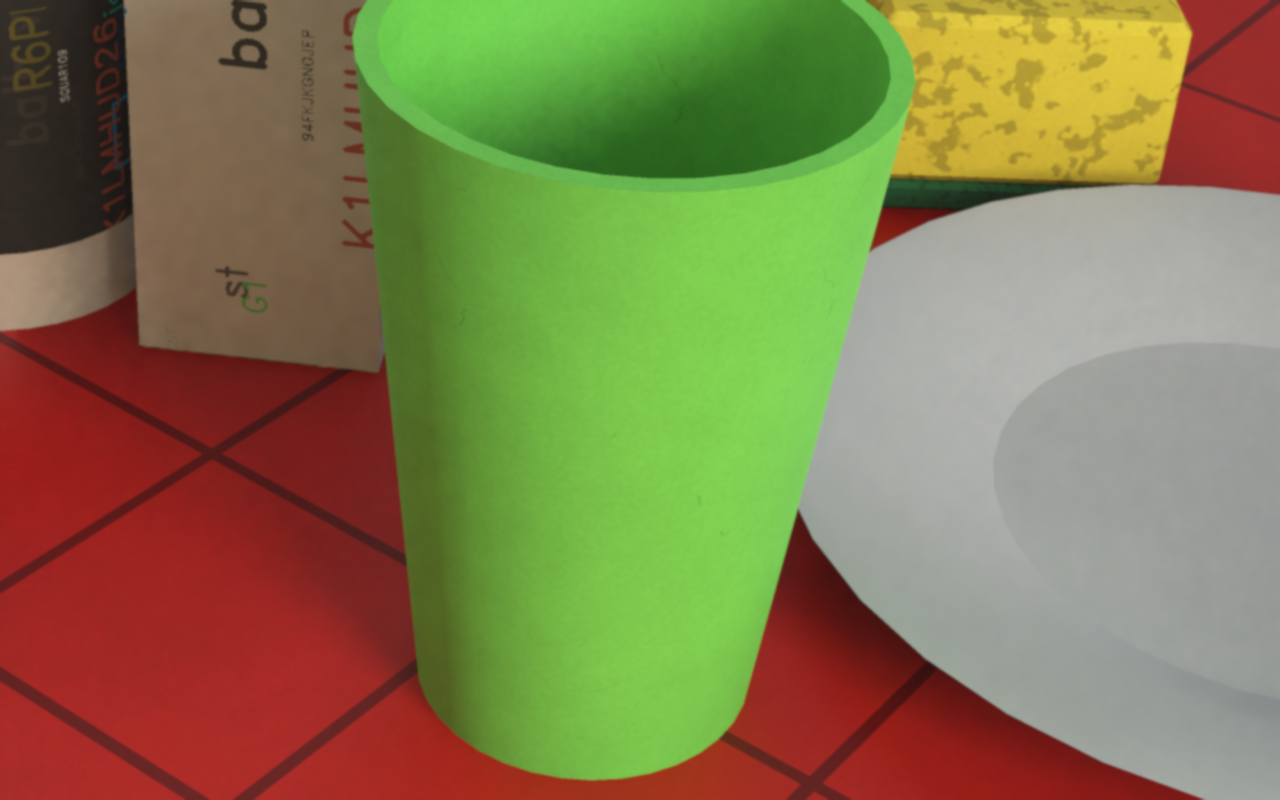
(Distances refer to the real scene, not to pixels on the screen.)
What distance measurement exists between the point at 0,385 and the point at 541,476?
137 millimetres

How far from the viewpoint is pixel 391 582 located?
0.381m

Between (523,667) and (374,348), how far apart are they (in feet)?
0.326

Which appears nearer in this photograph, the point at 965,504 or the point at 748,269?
the point at 748,269

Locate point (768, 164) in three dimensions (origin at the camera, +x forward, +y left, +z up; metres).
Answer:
(0.344, -0.017, 0.032)

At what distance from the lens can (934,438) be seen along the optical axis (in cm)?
40.6

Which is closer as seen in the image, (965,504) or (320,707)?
(320,707)

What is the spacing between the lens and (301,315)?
41.8 cm

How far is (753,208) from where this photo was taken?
288mm

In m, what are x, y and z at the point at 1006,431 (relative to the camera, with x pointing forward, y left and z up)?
(0.418, -0.060, -0.005)

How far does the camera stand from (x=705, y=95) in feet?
1.133

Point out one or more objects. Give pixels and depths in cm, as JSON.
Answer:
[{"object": "cup", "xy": [612, 341], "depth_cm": 29.7}]

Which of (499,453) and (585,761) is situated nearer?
(499,453)

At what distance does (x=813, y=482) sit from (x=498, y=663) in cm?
6.9

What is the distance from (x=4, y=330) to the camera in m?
0.427

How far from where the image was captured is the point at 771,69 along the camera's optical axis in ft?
1.111

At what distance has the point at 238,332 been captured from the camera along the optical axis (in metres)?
0.421

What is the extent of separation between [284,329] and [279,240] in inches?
0.68
